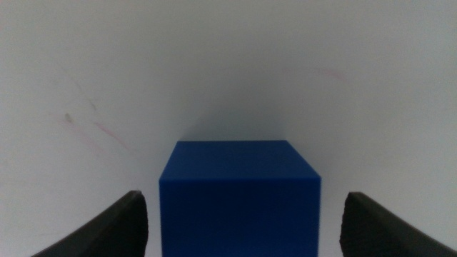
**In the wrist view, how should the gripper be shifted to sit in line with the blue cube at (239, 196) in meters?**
Move 0.002 m to the left and 0.016 m up to align with the blue cube at (239, 196).

